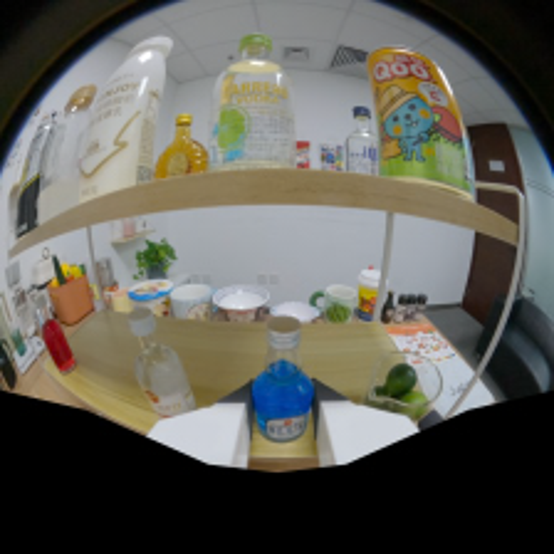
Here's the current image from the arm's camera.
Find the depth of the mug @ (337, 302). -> roughly 54.4 centimeters
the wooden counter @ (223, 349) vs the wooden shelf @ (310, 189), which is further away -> the wooden counter
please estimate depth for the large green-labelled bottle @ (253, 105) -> roughly 6.4 centimeters
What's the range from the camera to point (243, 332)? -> roughly 27.6 centimeters
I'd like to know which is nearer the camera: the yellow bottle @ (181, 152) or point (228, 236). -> the yellow bottle @ (181, 152)
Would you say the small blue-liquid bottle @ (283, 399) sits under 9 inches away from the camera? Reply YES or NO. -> YES
